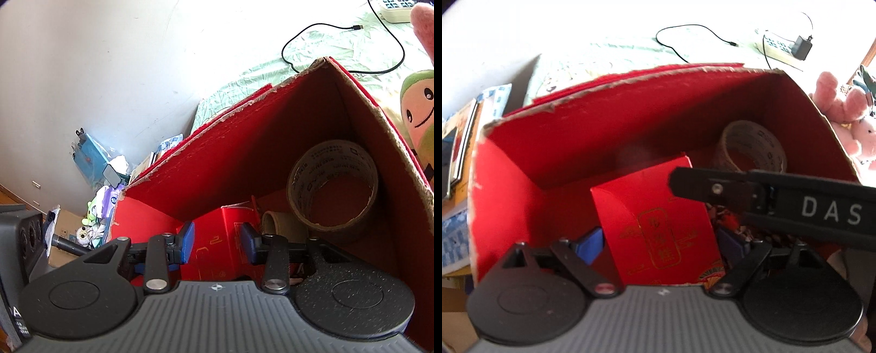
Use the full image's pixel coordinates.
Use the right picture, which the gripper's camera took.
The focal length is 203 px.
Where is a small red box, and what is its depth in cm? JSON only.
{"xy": [659, 217], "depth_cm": 14.0}
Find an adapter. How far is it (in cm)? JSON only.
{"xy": [802, 48], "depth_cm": 34.9}
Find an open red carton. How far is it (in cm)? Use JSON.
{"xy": [632, 114], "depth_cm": 16.4}
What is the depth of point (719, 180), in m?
0.092
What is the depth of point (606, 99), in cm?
13.9
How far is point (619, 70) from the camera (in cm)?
32.9
